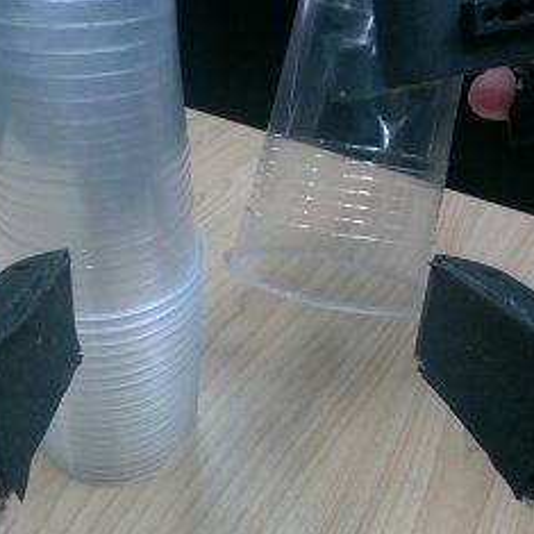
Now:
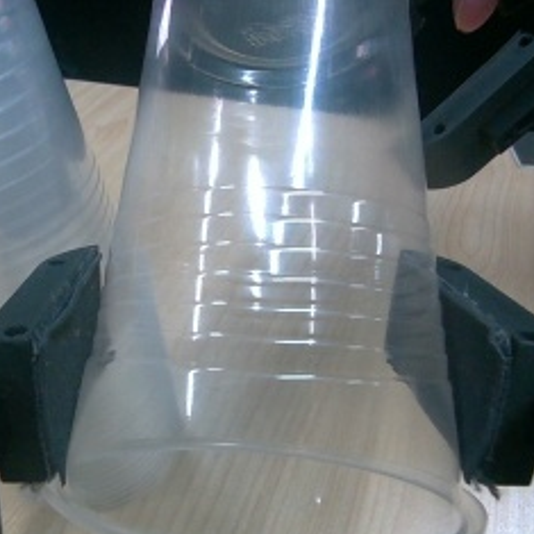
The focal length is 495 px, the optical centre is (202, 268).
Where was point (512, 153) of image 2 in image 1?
out of view
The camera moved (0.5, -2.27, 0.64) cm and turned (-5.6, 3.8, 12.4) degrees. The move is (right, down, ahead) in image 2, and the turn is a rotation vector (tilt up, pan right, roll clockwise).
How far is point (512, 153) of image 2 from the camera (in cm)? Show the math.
In image 1: out of view, so can't triangulate
Depth by eye ≈ 35.1 cm
